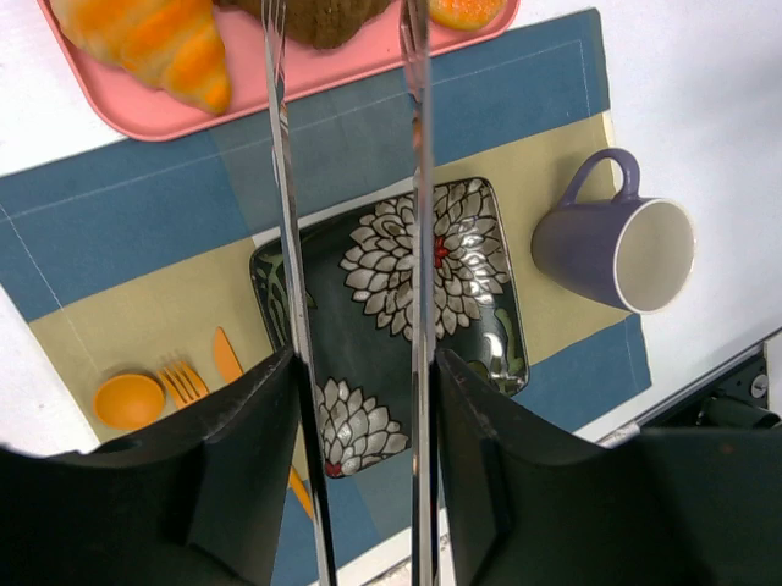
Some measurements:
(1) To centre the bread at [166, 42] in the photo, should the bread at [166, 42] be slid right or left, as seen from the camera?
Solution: Right
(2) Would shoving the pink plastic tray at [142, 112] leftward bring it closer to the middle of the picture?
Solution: No
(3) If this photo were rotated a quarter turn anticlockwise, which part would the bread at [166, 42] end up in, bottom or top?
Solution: Bottom
